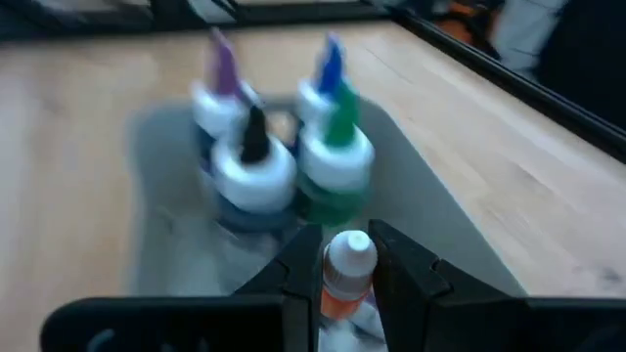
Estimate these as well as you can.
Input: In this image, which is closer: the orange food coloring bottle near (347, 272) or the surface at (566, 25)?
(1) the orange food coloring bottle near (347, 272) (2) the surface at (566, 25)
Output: 1
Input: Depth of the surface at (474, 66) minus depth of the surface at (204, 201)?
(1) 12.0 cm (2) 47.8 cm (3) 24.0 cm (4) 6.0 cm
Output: 3
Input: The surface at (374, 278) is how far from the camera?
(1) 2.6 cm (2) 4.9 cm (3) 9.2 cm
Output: 3
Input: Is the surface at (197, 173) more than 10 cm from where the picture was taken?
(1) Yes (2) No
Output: 1
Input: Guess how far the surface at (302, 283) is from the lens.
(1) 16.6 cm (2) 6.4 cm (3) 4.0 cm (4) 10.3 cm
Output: 2
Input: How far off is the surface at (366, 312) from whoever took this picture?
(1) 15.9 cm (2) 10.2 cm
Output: 1
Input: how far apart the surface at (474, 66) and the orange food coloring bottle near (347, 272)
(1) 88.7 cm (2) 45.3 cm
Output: 2
